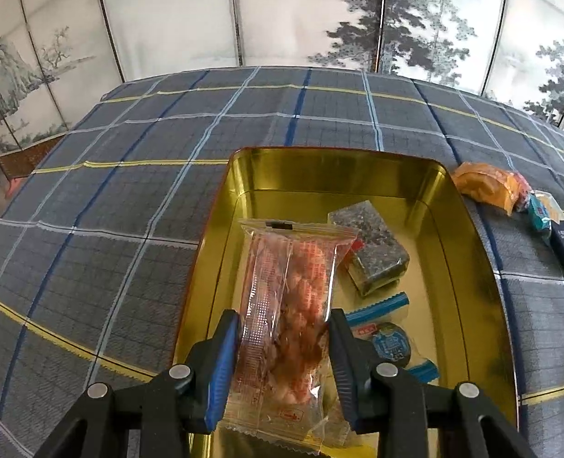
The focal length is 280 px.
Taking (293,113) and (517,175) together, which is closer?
(517,175)

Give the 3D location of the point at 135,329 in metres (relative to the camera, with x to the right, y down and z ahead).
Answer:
(-0.106, 0.070, 0.174)

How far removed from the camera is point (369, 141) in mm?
311

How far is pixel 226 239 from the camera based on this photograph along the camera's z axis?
20.6 cm

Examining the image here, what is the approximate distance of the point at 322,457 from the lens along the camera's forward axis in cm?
11.9

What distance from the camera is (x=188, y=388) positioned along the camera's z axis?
67mm

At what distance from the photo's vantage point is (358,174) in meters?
0.232

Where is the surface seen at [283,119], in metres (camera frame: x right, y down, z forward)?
(0.002, -0.142, 0.348)

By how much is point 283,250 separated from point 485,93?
49.58 inches

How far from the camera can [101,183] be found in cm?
28.6

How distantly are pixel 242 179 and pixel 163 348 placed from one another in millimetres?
148

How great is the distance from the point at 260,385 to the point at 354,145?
0.905ft

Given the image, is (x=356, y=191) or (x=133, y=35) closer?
(x=356, y=191)

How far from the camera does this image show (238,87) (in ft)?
1.421

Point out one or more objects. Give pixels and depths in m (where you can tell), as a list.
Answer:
- dark speckled block (370,251): 0.178 m
- orange packet (487,182): 0.228 m
- yellow wrapper (354,450): 0.111 m
- clear snack packet (290,301)
- gold tin (460,209): 0.177 m
- counter (101,232): 0.236 m

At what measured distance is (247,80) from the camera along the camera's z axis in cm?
45.5

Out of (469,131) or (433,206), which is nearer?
(433,206)

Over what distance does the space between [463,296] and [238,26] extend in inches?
41.01
